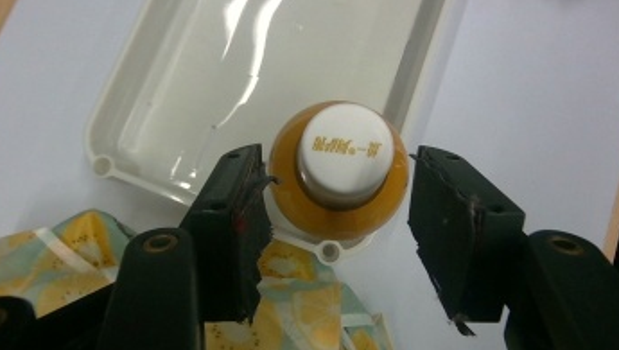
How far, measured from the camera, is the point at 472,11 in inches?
12.09

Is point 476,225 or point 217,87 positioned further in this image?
point 217,87

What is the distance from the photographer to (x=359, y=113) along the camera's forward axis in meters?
0.100

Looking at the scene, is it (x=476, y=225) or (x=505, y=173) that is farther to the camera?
(x=505, y=173)

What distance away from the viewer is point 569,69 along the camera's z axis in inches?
11.73

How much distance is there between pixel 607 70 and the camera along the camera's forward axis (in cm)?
29.6

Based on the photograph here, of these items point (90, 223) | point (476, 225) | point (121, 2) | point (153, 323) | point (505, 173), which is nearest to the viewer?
point (153, 323)

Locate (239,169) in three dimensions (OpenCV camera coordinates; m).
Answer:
(-0.017, -0.001, 0.095)

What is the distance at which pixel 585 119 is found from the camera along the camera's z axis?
0.959 ft

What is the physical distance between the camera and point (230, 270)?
0.256 ft

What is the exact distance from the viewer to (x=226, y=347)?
0.200 m

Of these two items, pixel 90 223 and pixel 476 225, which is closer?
pixel 476 225

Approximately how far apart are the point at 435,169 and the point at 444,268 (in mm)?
23

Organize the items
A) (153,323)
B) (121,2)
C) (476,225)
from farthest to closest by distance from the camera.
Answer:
(121,2) → (476,225) → (153,323)

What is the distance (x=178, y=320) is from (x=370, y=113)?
0.068 meters

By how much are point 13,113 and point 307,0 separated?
0.833 feet

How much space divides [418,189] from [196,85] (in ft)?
0.804

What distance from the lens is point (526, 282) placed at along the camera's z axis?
69 mm

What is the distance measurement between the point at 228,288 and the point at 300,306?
0.139 metres

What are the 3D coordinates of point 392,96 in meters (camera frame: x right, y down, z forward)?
(0.063, -0.061, 0.299)

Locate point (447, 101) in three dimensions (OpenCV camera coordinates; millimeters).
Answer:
(106, -56, 297)

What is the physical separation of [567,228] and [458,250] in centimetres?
25.7

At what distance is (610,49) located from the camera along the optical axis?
299 mm
